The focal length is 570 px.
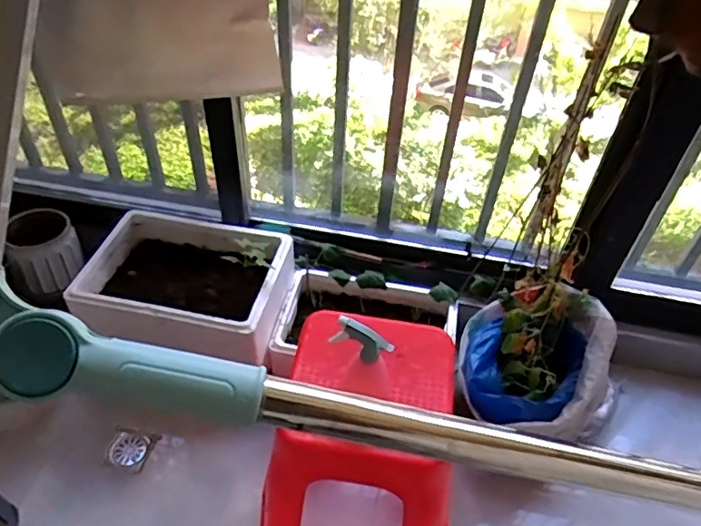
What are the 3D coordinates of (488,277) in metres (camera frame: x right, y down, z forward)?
(0.391, 0.040, 1.595)

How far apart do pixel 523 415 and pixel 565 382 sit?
19.4 centimetres

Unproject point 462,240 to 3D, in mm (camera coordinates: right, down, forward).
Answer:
(319, -63, 1606)

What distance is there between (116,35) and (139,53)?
43 millimetres

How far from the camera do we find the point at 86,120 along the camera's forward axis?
5.440 ft

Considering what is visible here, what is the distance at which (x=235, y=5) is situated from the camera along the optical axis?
931mm

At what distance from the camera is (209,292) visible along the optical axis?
1467mm

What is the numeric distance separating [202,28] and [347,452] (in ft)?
2.450

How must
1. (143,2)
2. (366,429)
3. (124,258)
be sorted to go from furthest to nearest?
1. (124,258)
2. (143,2)
3. (366,429)

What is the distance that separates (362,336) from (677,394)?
1.238m

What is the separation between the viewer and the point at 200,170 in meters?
1.714

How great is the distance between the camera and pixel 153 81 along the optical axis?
39.79 inches

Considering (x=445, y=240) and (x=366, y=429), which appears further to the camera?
(x=445, y=240)

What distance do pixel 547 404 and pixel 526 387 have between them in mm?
91

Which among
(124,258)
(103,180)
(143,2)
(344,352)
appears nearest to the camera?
(143,2)

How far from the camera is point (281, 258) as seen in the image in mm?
1457

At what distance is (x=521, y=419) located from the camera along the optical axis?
1275mm

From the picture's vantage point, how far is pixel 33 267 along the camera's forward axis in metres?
1.557

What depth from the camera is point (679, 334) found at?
1.581 m

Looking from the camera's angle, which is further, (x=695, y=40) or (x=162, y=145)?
(x=162, y=145)

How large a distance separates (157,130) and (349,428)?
1.561 meters

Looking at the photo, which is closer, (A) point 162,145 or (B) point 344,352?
(B) point 344,352

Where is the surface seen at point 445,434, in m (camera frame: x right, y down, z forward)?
(0.045, 0.081, 0.268)
